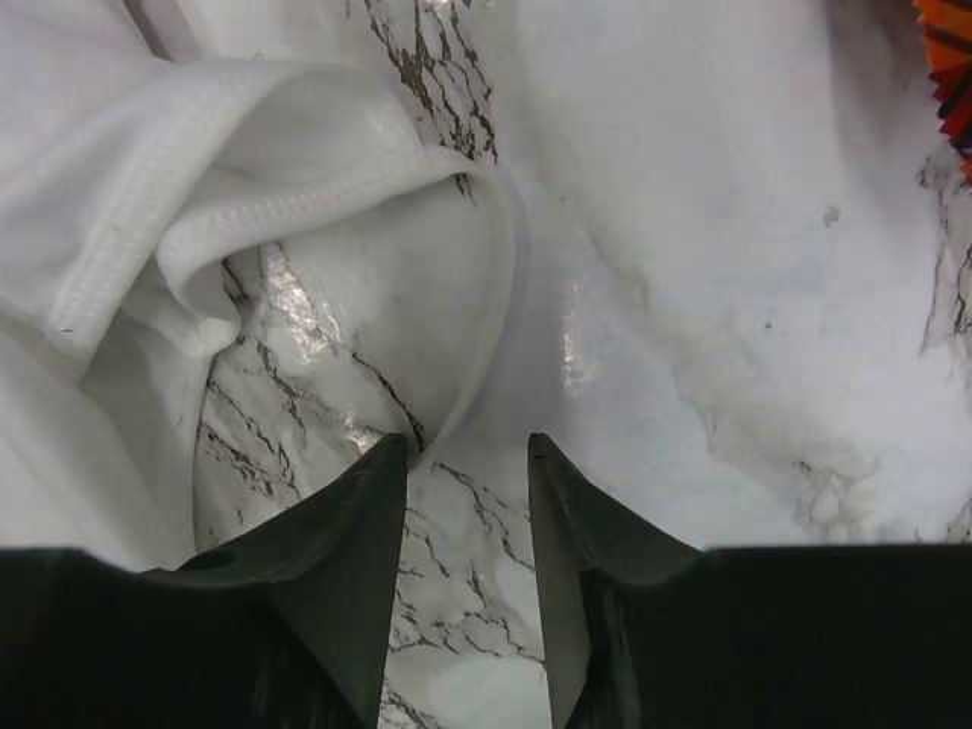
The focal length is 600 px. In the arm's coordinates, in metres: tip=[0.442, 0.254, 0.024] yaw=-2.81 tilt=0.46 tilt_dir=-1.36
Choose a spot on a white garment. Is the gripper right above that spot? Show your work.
White garment: pixel (149, 167)
Going straight down, the gripper lands at: (465, 437)
Error right in the picture ≈ -0.052 m
Error up in the picture ≈ 0.068 m
Picture right, in the arm's axes = (cos(yaw), sin(yaw)) = (cos(-2.81), sin(-2.81)) = (-0.946, -0.326)
Picture up, in the arm's axes = (-sin(yaw), cos(yaw)) = (0.326, -0.946)
Move = error right · picture right + error up · picture up = -0.052 · (-0.946, -0.326) + 0.068 · (0.326, -0.946) = (0.071, -0.047) m
Goal = tip + move = (0.442, 0.254) + (0.071, -0.047) = (0.513, 0.207) m
Distance to move = √(0.071² + (-0.047)²) = 0.085 m
Lined up (within 0.02 m)? 0.085 ≥ 0.02, so no
